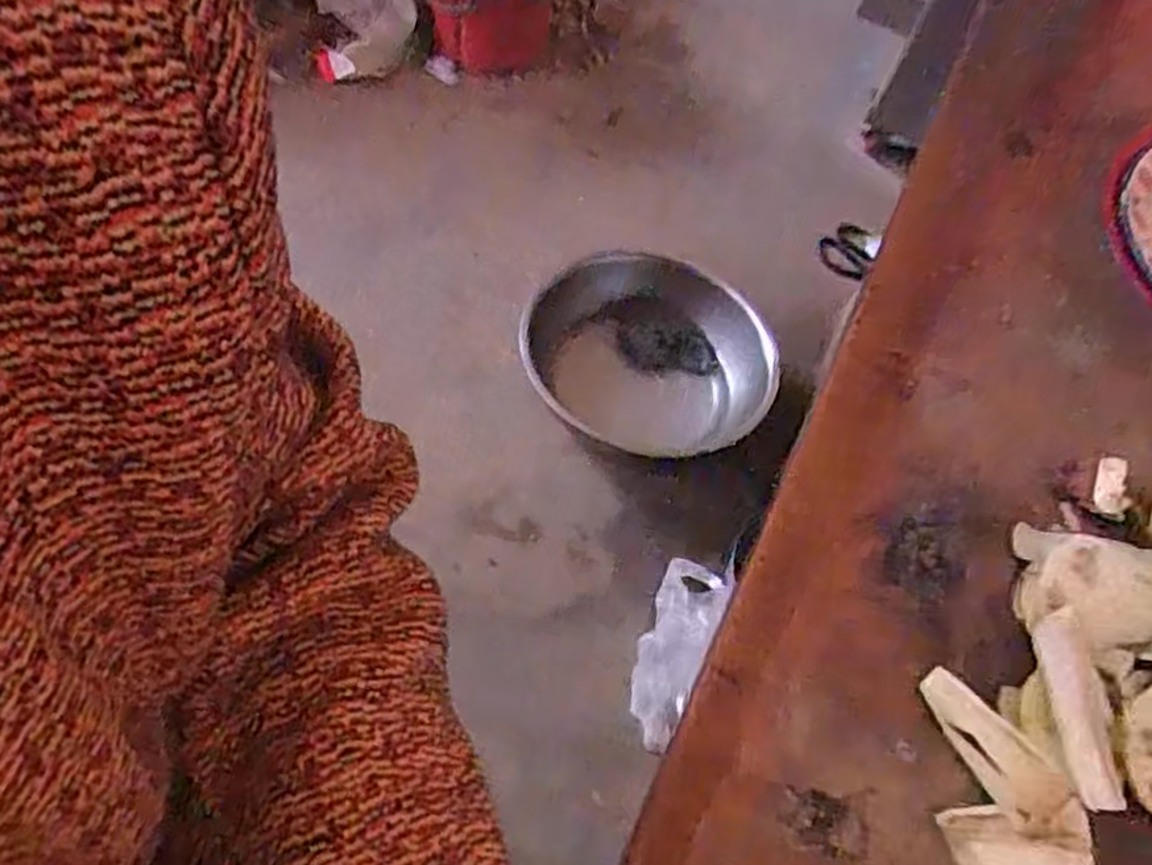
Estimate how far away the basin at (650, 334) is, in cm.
117.5
